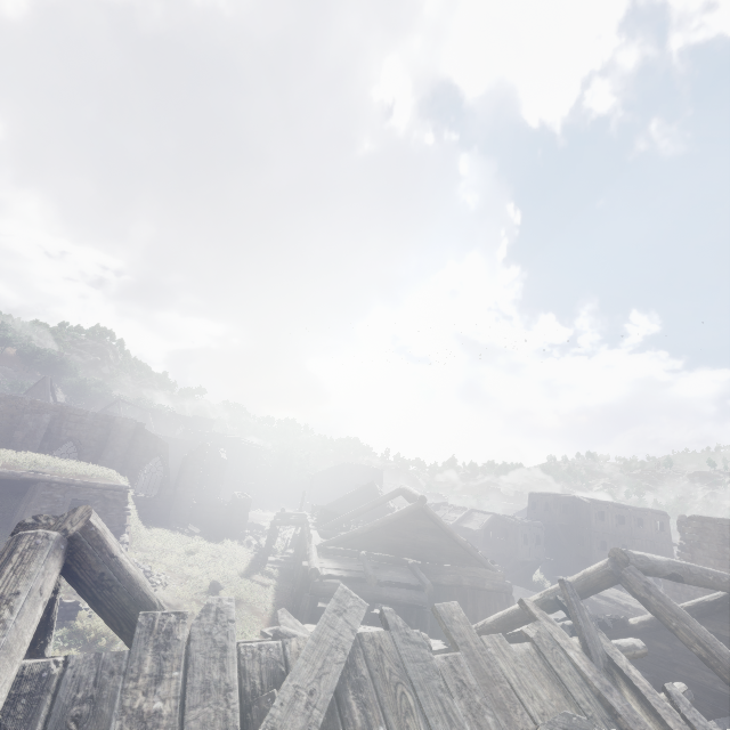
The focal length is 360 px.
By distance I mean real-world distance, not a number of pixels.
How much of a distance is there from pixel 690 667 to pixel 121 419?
30306mm

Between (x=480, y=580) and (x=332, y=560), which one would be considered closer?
(x=332, y=560)

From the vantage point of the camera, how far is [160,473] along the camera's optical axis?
43.5m

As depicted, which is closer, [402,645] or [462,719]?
[462,719]

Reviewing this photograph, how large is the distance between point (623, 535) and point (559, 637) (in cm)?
4175

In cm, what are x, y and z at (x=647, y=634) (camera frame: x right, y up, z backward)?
(785, -750, -1015)

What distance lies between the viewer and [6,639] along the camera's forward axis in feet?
7.59

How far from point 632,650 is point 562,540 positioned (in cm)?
3923

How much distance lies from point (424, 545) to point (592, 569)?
10256 millimetres

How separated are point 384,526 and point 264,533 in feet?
75.9

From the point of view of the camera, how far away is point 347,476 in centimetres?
6412

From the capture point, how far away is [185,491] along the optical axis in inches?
1081

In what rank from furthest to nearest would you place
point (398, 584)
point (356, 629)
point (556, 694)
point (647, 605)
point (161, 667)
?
point (398, 584)
point (647, 605)
point (556, 694)
point (356, 629)
point (161, 667)

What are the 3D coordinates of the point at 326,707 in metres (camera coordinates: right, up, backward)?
(-0.30, -2.67, -2.84)

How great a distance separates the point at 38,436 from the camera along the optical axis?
22672mm

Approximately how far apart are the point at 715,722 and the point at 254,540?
29118 mm

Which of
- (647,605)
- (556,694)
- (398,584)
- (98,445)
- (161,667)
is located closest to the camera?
(161,667)

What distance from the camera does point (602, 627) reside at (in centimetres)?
1013

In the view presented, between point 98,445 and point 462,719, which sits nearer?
point 462,719

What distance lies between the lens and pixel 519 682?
152 inches

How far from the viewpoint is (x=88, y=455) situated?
24344 mm

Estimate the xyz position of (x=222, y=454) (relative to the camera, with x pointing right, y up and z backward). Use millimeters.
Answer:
(-14626, -9222, -37594)

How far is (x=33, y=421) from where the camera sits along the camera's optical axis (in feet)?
74.2
